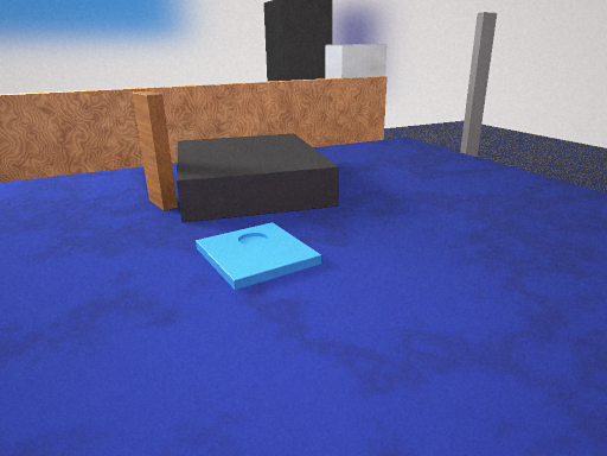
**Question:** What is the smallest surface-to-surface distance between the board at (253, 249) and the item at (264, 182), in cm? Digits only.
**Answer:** 5.0

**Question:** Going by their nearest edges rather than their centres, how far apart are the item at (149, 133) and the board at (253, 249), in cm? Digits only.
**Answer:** 12.6

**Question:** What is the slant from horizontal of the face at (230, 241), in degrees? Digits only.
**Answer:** 0

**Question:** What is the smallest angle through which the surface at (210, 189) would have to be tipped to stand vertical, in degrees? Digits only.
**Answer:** 0

